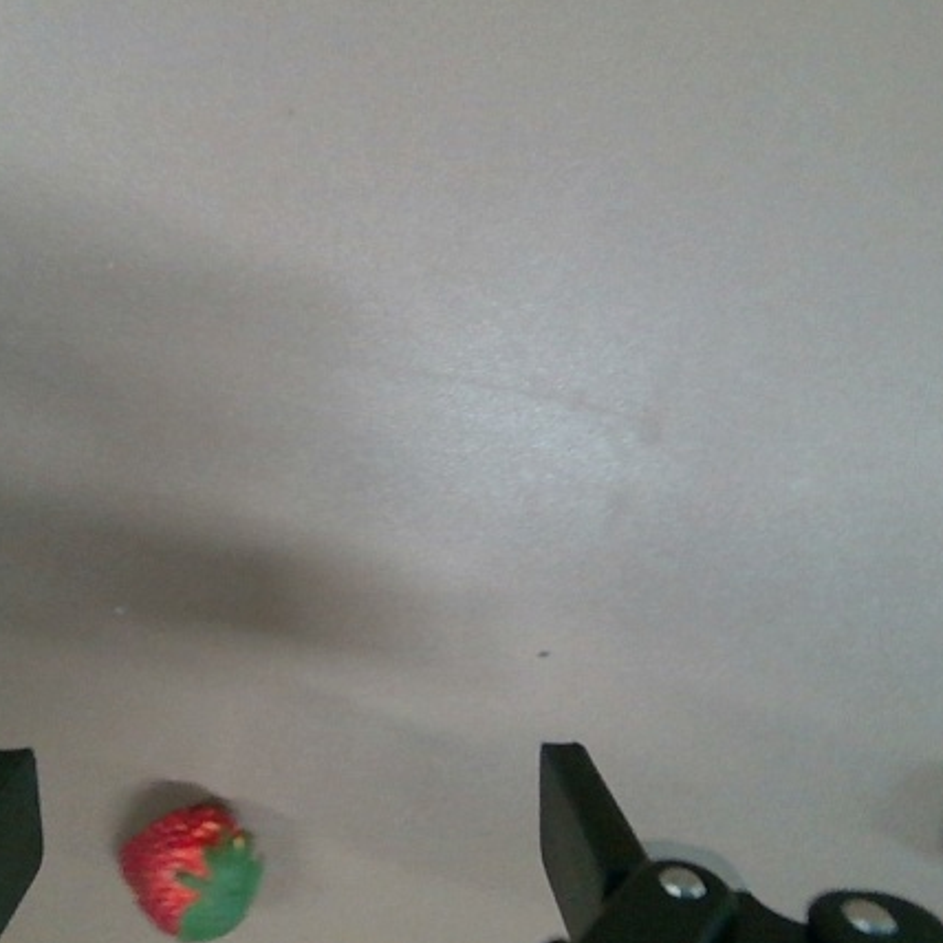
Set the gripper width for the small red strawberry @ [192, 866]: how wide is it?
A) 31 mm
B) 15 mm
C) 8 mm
A)
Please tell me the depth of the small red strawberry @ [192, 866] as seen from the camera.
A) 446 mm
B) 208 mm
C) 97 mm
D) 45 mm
B)
